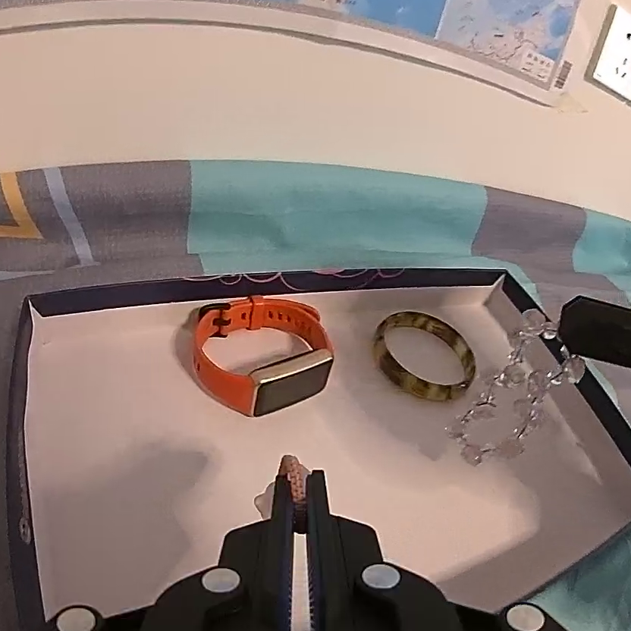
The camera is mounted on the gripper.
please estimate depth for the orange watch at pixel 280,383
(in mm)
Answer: 198
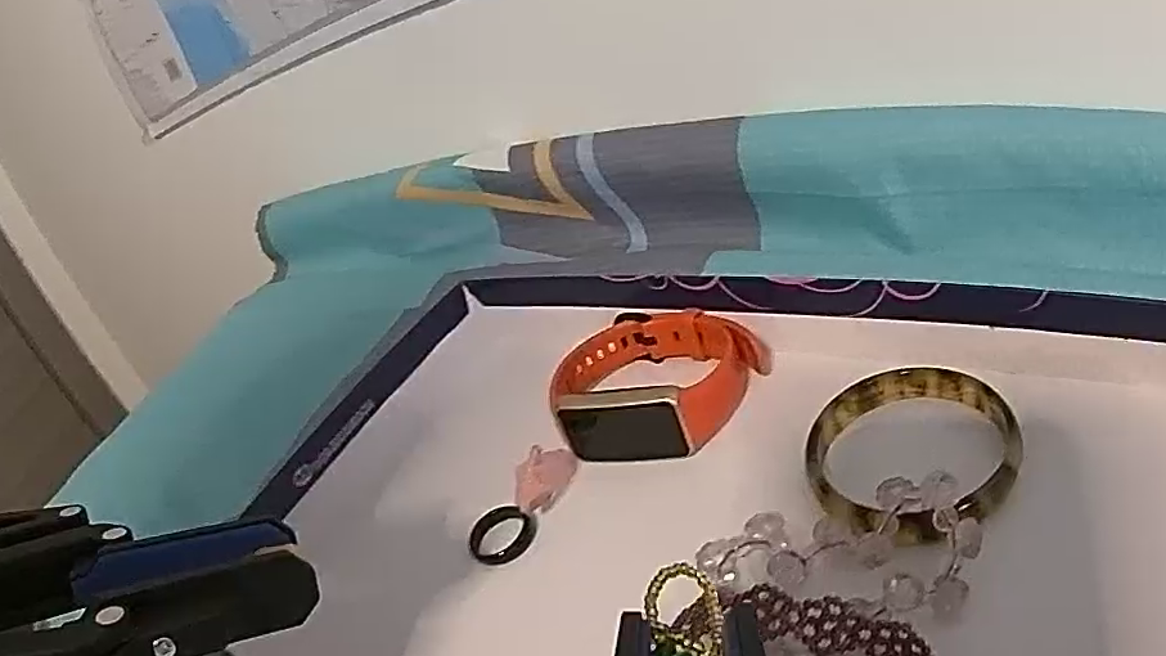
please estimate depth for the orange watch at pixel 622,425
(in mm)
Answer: 244
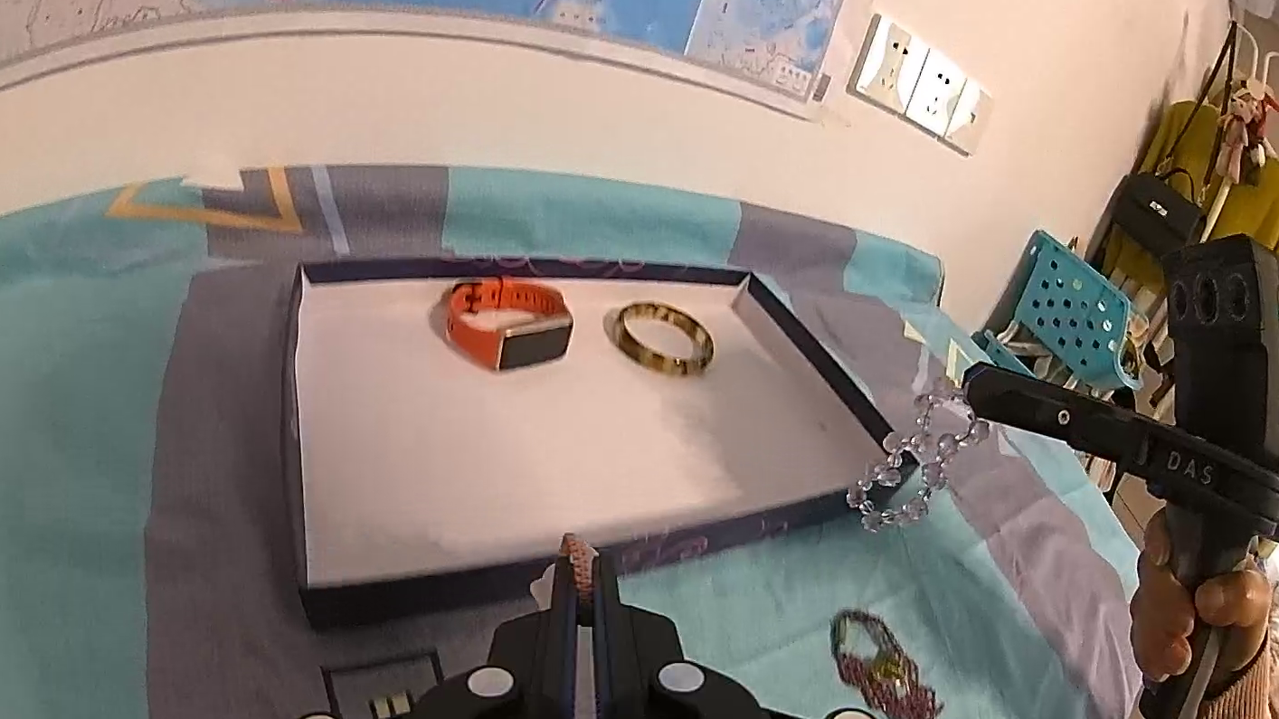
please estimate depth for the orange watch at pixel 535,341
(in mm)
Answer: 271
